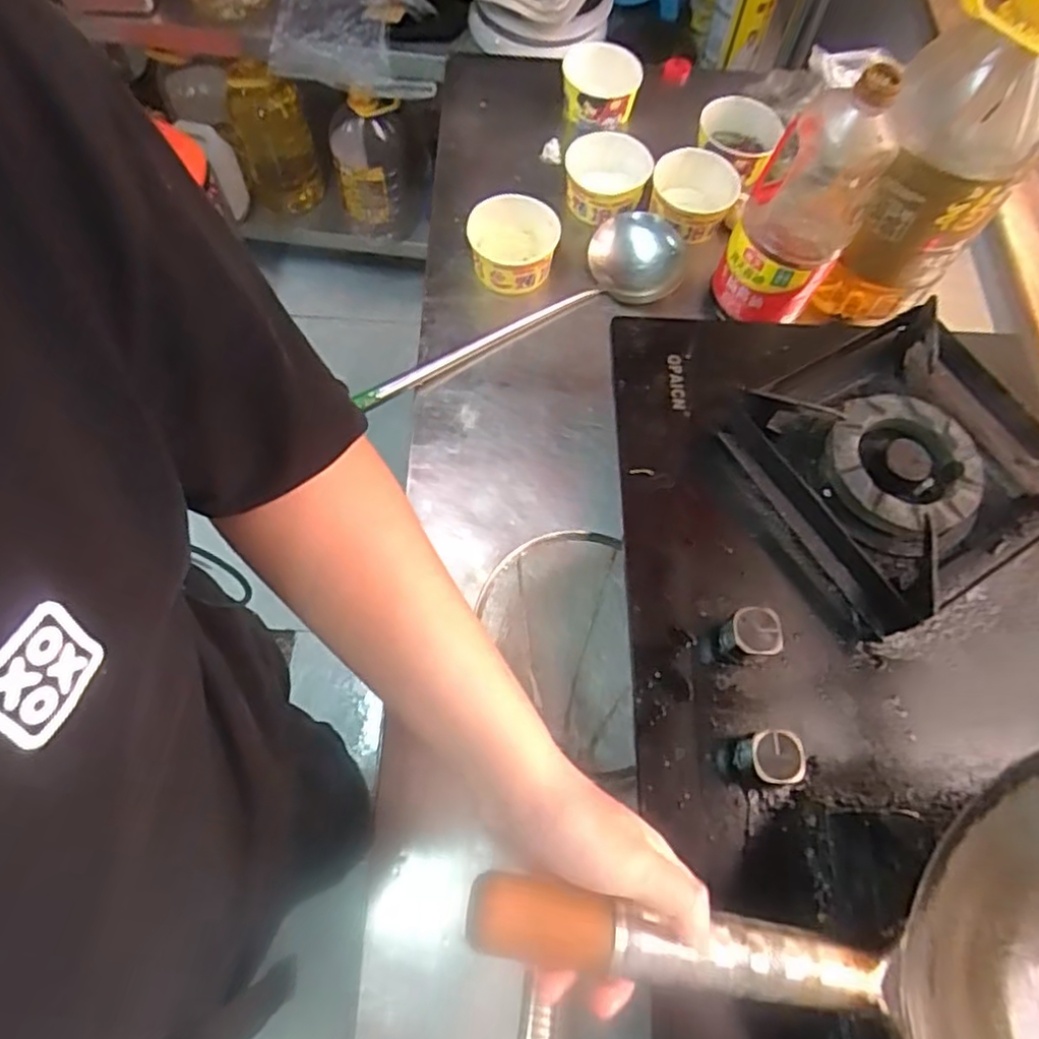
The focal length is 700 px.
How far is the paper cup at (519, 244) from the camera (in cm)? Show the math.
Opposite edges: (513, 193), (513, 296)
Physical span ≈ 12.1 cm
Apparent span = 296 - 193 = 103 px
Depth = focal length · physical span / apparent span = 700 · 12.1 / 103 = 82.2 cm
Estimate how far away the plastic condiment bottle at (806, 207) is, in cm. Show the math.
Opposite edges: (881, 61), (747, 321)
Physical span ≈ 29.3 cm
Apparent span = √((881 - 747)² + (321 - 61)²) = 292 px
Depth = focal length · physical span / apparent span = 700 · 29.3 / 292 = 70.2 cm
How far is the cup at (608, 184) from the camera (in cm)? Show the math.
Opposite edges: (597, 131), (596, 226)
Physical span ≈ 11.9 cm
Apparent span = √((597 - 596)² + (226 - 131)²) = 95 px
Depth = focal length · physical span / apparent span = 700 · 11.9 / 95 = 87.7 cm
